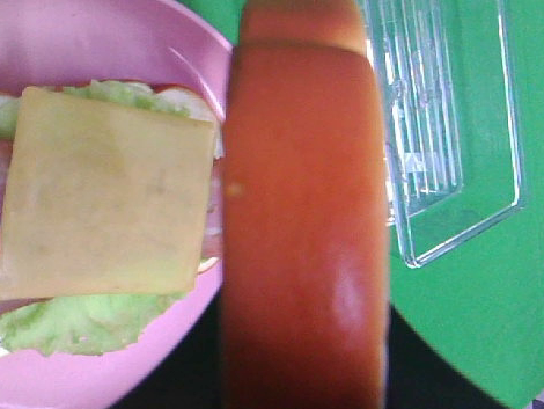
After a pan to centre the sandwich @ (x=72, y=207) that stops halfway, on which side of centre does the sandwich remain, left or right?
=> Left
Moving sideways, through which edge could the sandwich leave the frame only after the longer trip: left or right?
=> Right
Pulling the green cloth @ (x=492, y=306) toward the side edge of the photo it's farthest from: left or right?
=> Left
